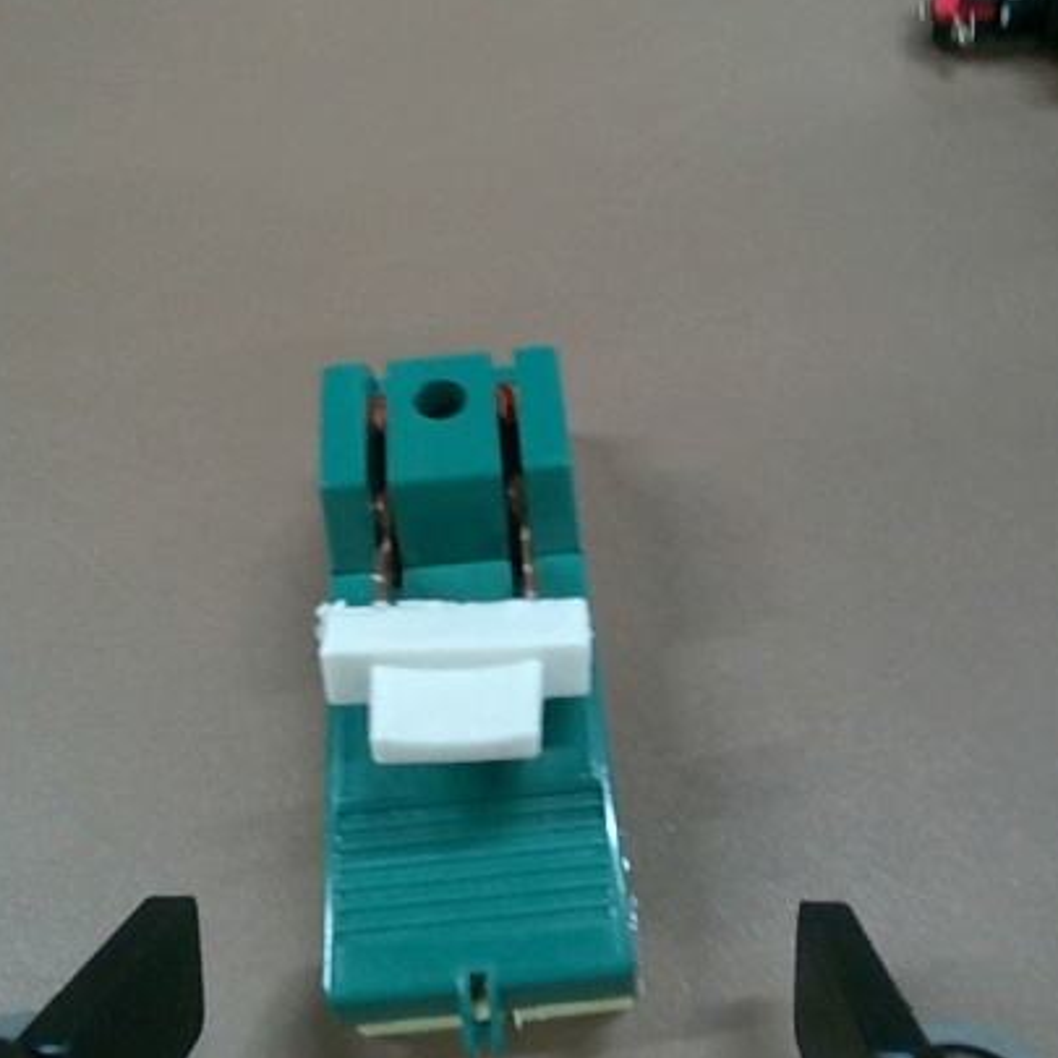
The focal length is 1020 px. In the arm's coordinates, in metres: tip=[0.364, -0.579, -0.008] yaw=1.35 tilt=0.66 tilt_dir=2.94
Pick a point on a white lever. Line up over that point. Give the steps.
White lever: at (455, 672)
Spot straight below the gripper: (498, 958)
Error right in the image ≈ -0.003 m
Error up in the image ≈ 0.027 m
Image right, in the arm's axes = (cos(yaw), sin(yaw)) = (cos(1.35), sin(1.35)) = (0.219, 0.976)
Image up, in the arm's axes = (-sin(yaw), cos(yaw)) = (-0.976, 0.219)
Move = error right * image right + error up * image up = -0.003 * (0.219, 0.976) + 0.027 * (-0.976, 0.219) = (-0.027, 0.003) m
New position = tip + move = (0.364, -0.579) + (-0.027, 0.003) = (0.337, -0.576) m
Length of the move = sqrt((-0.027)^2 + 0.003^2) = 0.027 m
Lined up before moving (within 0.02 m)? 0.027 >= 0.02, so no
